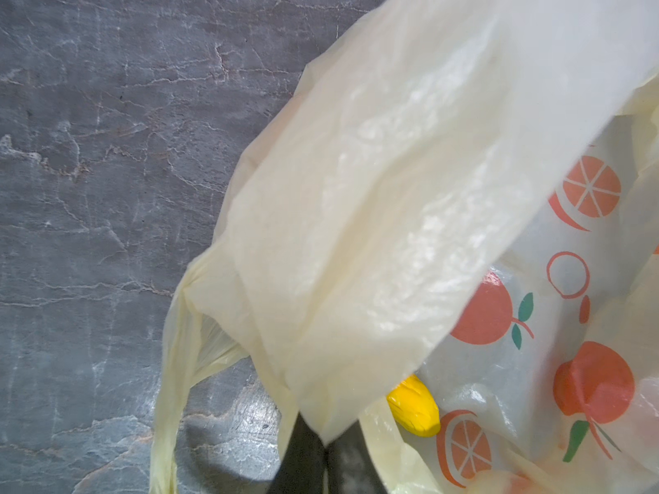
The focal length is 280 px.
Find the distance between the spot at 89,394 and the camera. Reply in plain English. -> Its depth is about 13.5cm.
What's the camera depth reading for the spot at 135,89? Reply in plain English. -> Estimated at 14.5cm.
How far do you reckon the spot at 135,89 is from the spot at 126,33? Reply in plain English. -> My estimate is 3.0cm.
